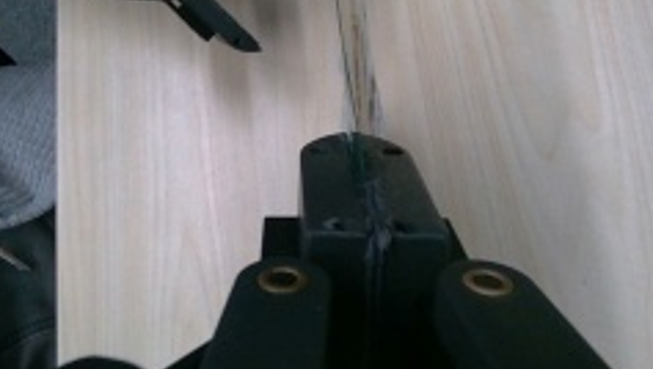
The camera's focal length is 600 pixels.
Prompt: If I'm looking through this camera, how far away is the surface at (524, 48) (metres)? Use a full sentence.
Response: The surface at (524, 48) has a depth from the camera of 0.272 m.

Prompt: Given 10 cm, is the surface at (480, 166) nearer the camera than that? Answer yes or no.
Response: No.

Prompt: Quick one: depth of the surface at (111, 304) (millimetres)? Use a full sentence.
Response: Along the camera's viewing axis, the surface at (111, 304) is 286 mm out.

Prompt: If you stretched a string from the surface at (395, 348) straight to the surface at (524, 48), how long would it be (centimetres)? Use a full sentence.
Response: The surface at (395, 348) and the surface at (524, 48) are 22.0 cm apart.

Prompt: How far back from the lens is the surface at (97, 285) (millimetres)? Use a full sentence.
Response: From the lens, the surface at (97, 285) is about 289 mm away.

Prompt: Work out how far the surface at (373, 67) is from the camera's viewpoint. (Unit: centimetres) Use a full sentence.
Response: The surface at (373, 67) sits 28.4 cm from the camera.

